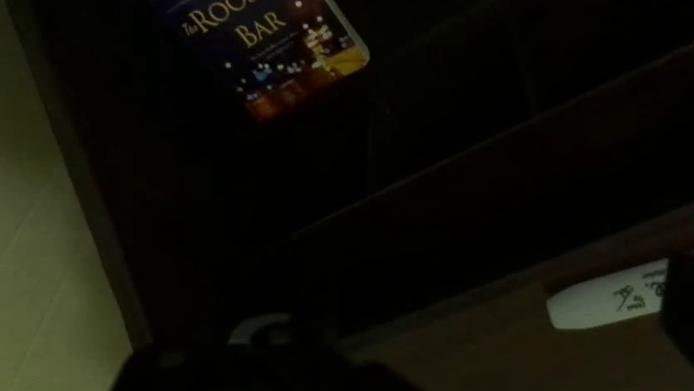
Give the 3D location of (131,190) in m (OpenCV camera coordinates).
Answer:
(-0.137, -0.003, 0.404)

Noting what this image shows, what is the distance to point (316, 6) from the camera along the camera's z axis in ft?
1.387

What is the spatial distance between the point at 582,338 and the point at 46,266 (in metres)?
0.743

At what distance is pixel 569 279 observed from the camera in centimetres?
26.1

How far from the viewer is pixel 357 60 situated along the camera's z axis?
17.56 inches

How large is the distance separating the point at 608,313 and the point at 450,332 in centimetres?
7.3

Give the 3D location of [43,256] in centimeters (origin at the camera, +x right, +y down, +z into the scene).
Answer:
(-39.7, 8.1, 83.5)

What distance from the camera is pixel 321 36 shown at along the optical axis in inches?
17.21

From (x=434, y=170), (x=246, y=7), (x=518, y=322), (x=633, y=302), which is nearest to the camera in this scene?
(x=633, y=302)

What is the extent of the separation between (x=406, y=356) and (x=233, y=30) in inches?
10.30

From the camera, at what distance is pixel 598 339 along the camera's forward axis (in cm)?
28.2

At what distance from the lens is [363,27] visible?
0.459 meters

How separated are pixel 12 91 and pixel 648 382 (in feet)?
3.018

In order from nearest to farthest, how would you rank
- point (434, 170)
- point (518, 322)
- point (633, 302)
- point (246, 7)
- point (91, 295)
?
point (633, 302), point (518, 322), point (434, 170), point (246, 7), point (91, 295)

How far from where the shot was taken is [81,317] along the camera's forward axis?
84.2 cm

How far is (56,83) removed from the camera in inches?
16.03

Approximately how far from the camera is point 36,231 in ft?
2.766

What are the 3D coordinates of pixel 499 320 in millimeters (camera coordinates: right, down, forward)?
(72, 59, 282)

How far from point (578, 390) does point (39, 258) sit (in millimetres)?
736

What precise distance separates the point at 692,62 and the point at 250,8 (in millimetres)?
279

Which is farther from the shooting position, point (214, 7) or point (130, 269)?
point (214, 7)

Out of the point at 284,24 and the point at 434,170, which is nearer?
the point at 434,170

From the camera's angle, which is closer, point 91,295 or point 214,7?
point 214,7
